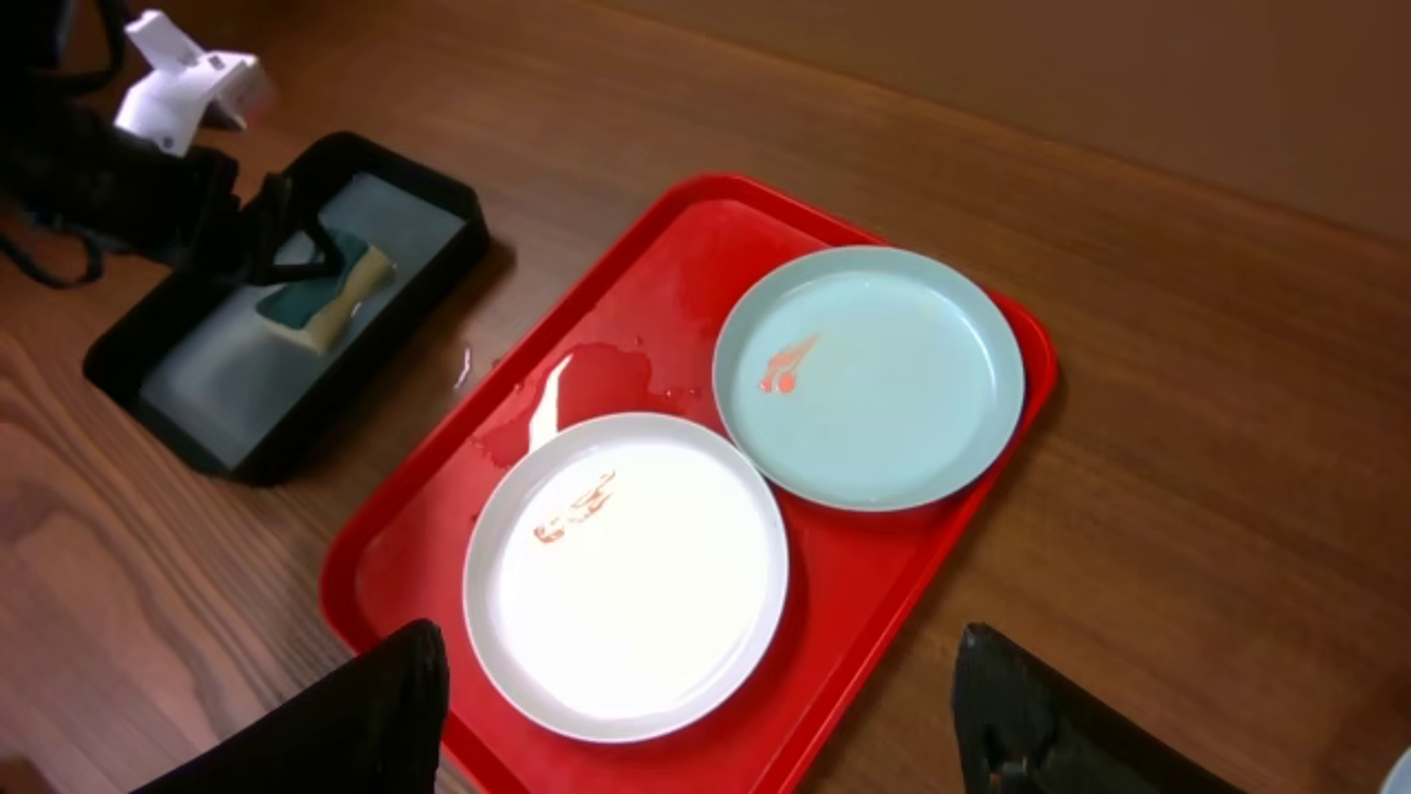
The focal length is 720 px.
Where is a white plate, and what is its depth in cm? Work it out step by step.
Pixel: (629, 550)
Opposite edges: (626, 415), (626, 739)
Apparent span = 739 - 415 = 324 px
Real span ≈ 18.2 cm
Depth = focal length * real span / apparent span = 720 * 18.2 / 324 = 40.4 cm
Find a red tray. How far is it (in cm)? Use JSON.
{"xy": [640, 318], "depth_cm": 49.9}
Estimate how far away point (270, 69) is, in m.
0.719
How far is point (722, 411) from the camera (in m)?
0.438
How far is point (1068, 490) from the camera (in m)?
0.403
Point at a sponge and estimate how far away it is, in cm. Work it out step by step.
Pixel: (305, 309)
Opposite edges: (283, 337), (365, 241)
Apparent span = sqrt((365 - 283)^2 + (337 - 241)^2) = 126 px
Real span ≈ 9.1 cm
Depth = focal length * real span / apparent span = 720 * 9.1 / 126 = 52.0 cm
